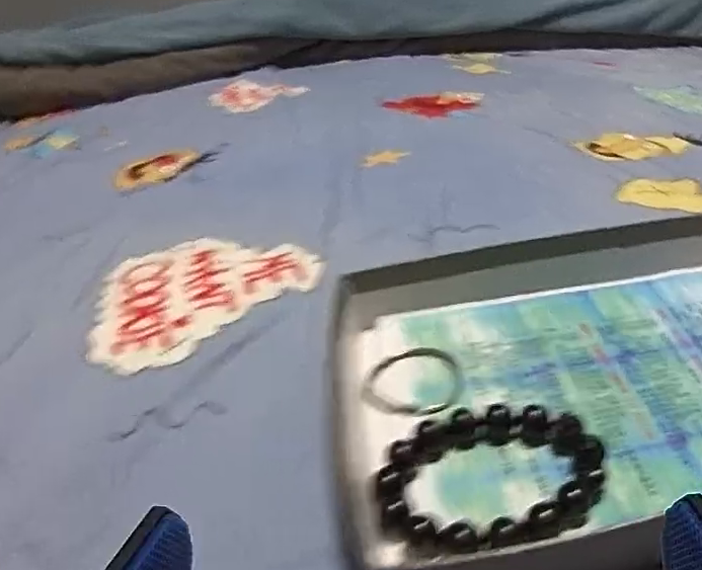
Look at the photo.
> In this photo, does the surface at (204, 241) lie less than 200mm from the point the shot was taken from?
No
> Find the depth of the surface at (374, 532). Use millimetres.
207
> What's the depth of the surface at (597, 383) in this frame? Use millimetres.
270
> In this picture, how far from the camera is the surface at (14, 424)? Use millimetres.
294
